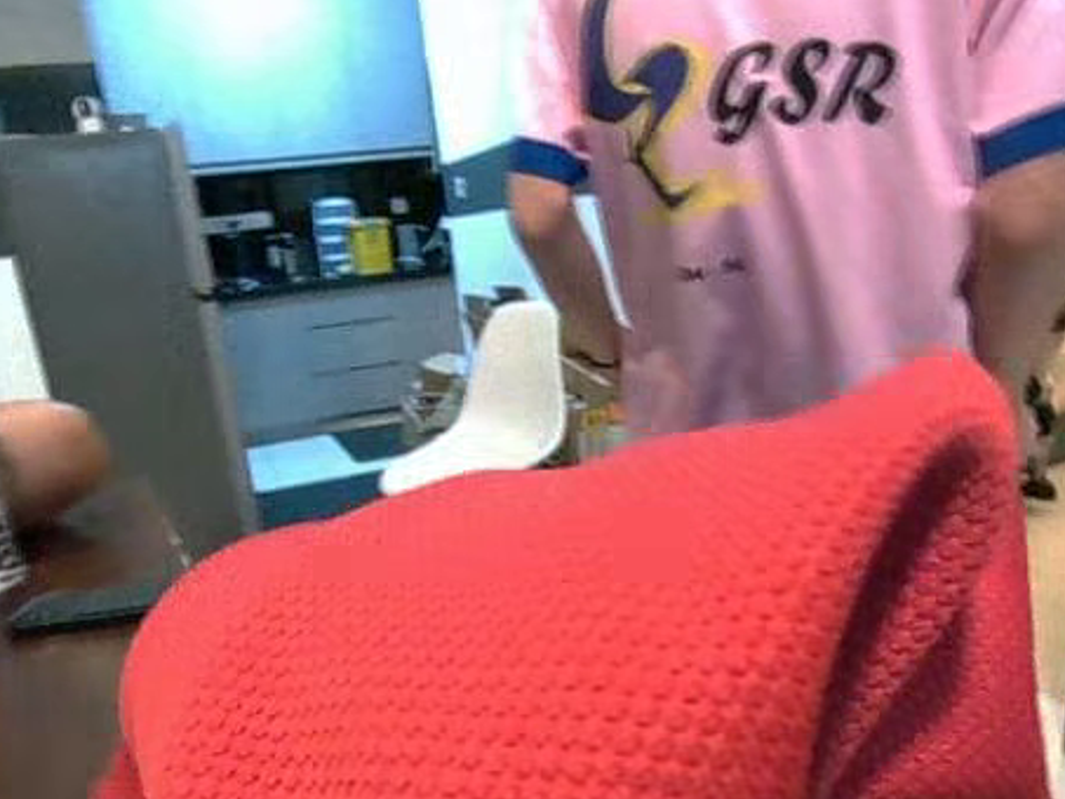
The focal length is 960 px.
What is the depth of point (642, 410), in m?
0.950
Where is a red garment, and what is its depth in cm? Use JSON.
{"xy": [563, 781], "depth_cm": 6.1}
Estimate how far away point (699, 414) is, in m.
0.908
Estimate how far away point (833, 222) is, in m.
0.796
